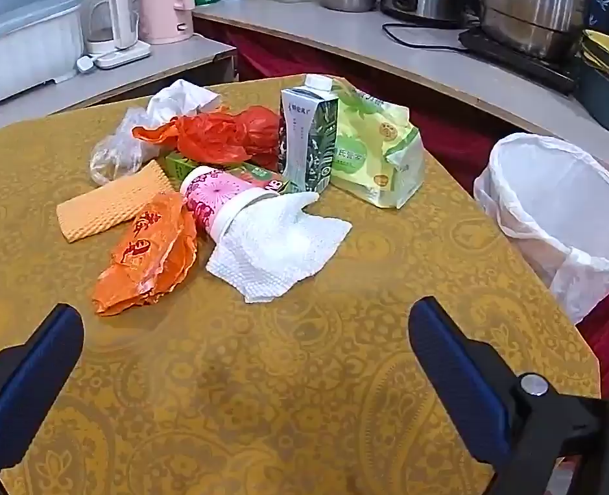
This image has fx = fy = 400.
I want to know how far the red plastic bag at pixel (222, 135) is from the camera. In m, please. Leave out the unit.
0.393
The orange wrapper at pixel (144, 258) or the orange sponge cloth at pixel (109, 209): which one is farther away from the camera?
orange sponge cloth
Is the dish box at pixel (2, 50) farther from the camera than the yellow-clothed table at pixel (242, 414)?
Yes
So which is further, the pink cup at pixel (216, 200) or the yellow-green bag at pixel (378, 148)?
yellow-green bag
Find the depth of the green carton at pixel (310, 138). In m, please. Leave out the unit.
0.385
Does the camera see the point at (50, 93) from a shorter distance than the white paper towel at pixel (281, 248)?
No
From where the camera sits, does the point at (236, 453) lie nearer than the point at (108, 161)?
Yes
